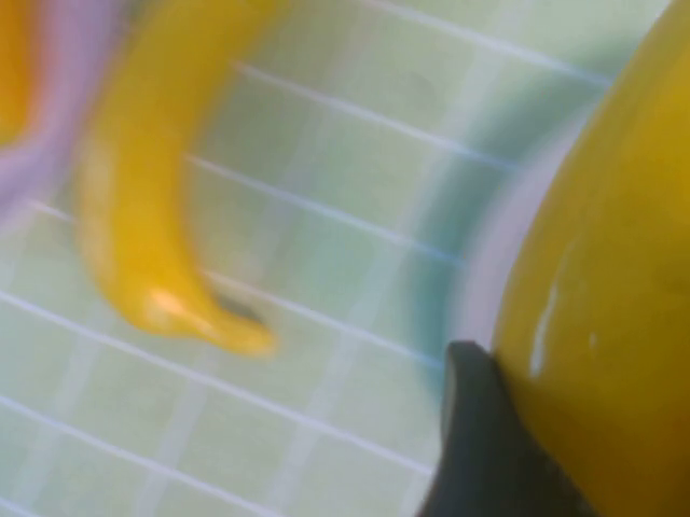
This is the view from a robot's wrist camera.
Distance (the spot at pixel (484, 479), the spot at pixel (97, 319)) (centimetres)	24.0
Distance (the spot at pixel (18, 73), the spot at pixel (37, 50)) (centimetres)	1.3
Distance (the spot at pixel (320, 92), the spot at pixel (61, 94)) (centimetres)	11.1
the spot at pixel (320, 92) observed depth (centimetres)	26.5
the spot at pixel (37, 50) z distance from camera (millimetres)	279
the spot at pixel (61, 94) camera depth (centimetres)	27.9
